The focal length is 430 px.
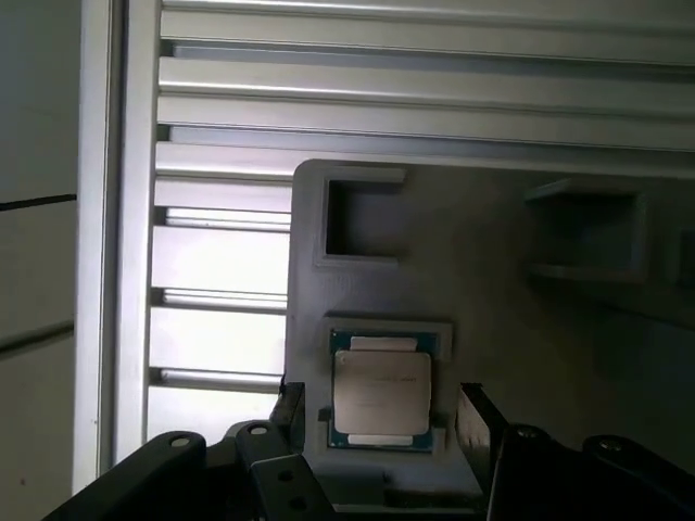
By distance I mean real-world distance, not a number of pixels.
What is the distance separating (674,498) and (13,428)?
4.491 feet

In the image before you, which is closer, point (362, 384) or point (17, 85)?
point (362, 384)

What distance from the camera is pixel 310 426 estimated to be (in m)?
0.198

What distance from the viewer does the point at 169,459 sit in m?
0.092

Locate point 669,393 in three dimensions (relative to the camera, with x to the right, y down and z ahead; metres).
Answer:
(0.151, 0.060, 0.200)

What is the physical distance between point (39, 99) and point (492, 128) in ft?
3.911

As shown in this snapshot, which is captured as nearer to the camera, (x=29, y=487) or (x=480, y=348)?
(x=480, y=348)

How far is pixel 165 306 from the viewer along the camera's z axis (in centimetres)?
20.9

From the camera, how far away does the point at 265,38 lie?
200mm

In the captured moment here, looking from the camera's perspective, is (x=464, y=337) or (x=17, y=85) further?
(x=17, y=85)

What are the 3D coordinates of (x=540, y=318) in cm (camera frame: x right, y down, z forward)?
(8.9, 2.5, 19.9)

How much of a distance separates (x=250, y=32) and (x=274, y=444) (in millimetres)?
184

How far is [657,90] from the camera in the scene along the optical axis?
199 millimetres

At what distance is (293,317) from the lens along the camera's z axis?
0.199 metres

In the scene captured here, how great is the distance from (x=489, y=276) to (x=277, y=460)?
13.7 centimetres

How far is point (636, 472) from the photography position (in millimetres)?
89

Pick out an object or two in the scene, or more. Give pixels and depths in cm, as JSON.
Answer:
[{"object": "cpu", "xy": [380, 398], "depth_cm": 18.7}]

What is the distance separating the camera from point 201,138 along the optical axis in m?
0.204
